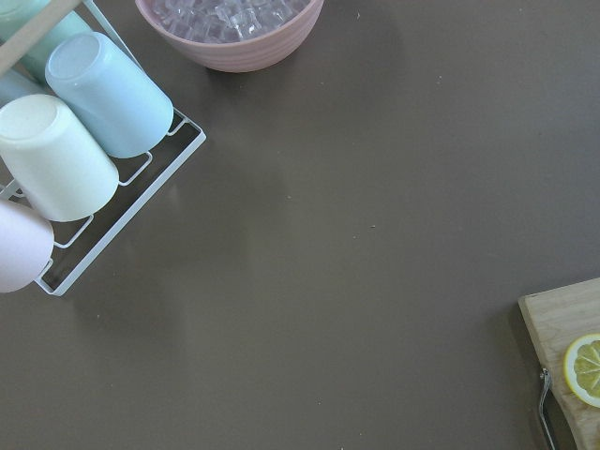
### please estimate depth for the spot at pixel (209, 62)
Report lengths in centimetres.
42.9cm

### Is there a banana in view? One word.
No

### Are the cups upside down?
Yes, they're upside down.

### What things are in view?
A rack of pastel cups, a pink bowl of clear ice-like pieces, and a wooden board with a lemon slice are on a dark surface.

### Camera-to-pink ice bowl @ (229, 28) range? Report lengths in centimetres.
43.2cm

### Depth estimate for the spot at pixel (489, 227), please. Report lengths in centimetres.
41.9cm

